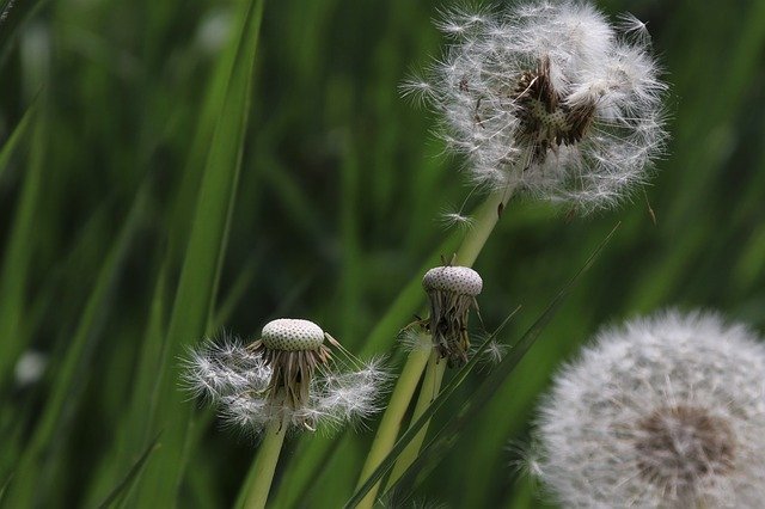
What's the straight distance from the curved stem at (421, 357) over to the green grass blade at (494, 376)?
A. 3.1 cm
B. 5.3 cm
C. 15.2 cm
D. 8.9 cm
A.
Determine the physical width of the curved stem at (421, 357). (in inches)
0.2 in
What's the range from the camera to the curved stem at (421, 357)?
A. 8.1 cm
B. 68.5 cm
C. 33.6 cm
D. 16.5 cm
C.
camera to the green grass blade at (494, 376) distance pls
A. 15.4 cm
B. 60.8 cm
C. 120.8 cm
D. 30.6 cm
D.
